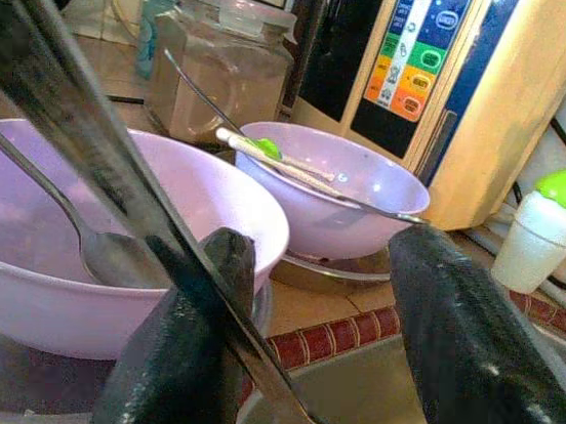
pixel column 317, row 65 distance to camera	438 millimeters
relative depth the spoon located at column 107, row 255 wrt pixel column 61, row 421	52 millimeters
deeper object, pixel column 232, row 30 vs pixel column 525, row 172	Pixel column 525, row 172
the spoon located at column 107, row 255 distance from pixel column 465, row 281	156 millimeters
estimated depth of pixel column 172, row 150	237 millimeters
